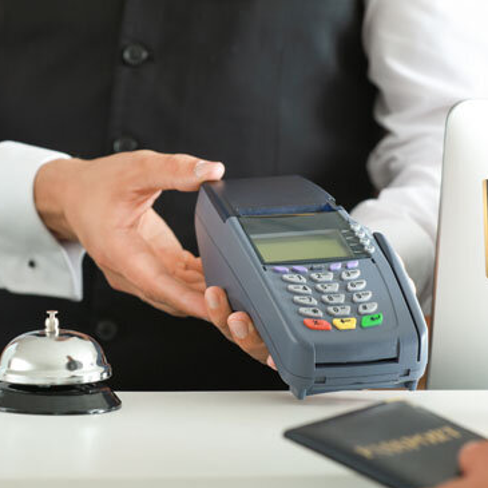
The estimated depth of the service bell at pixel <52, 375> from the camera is 92.2 centimeters.
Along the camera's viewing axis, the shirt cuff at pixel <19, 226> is 123.3 centimeters out.
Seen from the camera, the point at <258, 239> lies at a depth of 97.2 centimeters.
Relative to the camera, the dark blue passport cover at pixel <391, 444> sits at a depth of 81.8 centimeters.
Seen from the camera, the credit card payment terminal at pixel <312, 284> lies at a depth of 95.8 centimeters.
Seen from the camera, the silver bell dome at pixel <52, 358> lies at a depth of 92.4 centimeters.
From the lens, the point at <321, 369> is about 91.5 centimeters away.
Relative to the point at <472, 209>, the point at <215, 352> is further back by 38.8 centimeters.
